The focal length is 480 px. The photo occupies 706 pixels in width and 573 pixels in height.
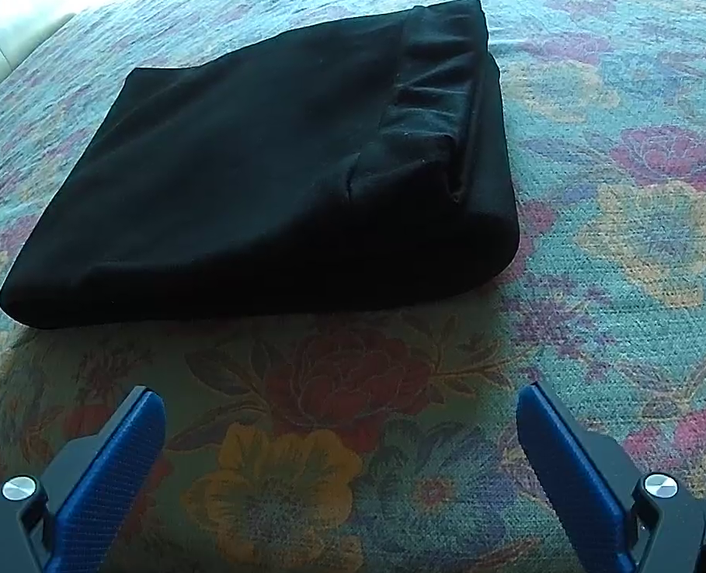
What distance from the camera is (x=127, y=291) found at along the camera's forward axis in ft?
0.69

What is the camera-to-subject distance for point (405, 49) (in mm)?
233

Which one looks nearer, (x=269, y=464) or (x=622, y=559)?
(x=622, y=559)

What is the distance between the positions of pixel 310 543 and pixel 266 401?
0.216ft

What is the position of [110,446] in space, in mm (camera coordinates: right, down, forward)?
(-51, 35, 88)

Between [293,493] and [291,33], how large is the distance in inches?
10.82

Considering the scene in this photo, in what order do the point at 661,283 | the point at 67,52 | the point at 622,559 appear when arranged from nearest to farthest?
the point at 622,559 → the point at 661,283 → the point at 67,52

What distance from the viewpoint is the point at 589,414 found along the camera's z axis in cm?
15.8

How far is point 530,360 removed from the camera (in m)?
0.18

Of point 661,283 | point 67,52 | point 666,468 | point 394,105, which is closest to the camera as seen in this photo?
point 666,468

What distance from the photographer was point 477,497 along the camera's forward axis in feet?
0.51

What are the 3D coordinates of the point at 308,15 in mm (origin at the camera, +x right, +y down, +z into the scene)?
(-48, -296, 463)

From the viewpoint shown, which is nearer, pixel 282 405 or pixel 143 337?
pixel 282 405

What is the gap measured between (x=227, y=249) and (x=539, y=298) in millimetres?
133

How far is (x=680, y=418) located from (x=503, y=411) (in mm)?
71

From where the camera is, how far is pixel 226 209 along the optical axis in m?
0.21

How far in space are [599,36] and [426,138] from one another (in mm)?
240

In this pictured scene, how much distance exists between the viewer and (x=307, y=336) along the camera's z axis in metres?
0.22

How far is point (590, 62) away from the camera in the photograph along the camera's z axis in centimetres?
27.8

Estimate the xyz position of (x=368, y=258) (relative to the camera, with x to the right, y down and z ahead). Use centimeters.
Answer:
(0.6, -1.1, 18.8)

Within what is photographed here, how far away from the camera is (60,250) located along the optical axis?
0.780ft

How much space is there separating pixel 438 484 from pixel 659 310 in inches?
4.52
